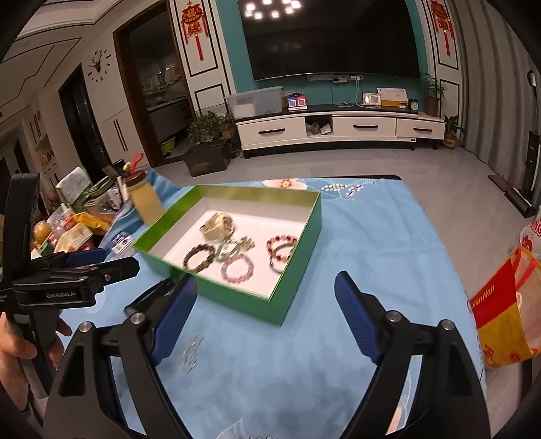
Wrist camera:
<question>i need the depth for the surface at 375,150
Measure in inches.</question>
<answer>65.4 inches, roughly.</answer>
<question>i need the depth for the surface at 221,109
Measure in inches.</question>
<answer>74.3 inches, roughly.</answer>
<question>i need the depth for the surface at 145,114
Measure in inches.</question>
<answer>85.7 inches, roughly.</answer>
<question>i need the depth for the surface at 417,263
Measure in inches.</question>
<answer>10.2 inches, roughly.</answer>
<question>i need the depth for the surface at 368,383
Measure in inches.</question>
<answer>6.1 inches, roughly.</answer>
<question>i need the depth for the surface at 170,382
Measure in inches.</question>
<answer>7.3 inches, roughly.</answer>
